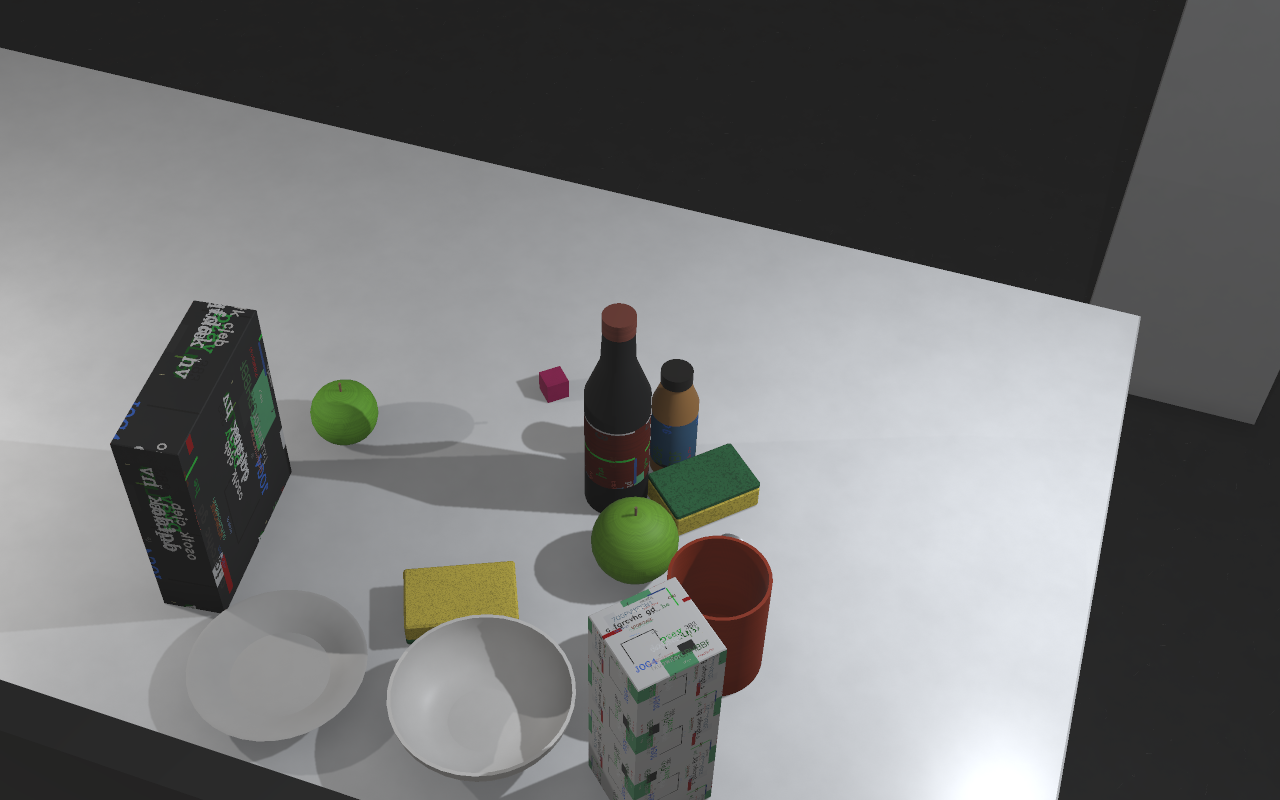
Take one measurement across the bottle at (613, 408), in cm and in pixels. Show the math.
Actual span ~ 5.8 cm
Endpoints: (584, 408), (650, 408)
Span in the image = 650 - 584 = 66 px
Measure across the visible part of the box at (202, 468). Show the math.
Actual span ~ 24.4 cm
Endpoints: (174, 334), (231, 599)
Span in the image = sqrt((231 - 174)**2 + (599 - 334)**2) = 271 px
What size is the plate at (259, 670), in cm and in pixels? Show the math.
Actual span ~ 15.0 cm
Endpoints: (188, 694), (364, 636)
Span in the image = sqrt((364 - 188)**2 + (694 - 636)**2) = 185 px
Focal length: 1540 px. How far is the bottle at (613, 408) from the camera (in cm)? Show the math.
Depth = focal length * actual span / span in the image = 1540 * 5.8 / 66 = 135.3 cm
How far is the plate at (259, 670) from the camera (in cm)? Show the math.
Depth = focal length * actual span / span in the image = 1540 * 15.0 / 185 = 124.9 cm
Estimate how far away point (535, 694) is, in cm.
130.0
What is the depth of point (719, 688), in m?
1.13
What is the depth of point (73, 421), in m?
1.51
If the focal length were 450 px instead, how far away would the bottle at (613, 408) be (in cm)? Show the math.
Depth = focal length * actual span / span in the image = 450 * 5.8 / 66 = 39.5 cm
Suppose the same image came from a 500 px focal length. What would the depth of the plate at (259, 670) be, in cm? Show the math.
Depth = focal length * actual span / span in the image = 500 * 15.0 / 185 = 40.5 cm
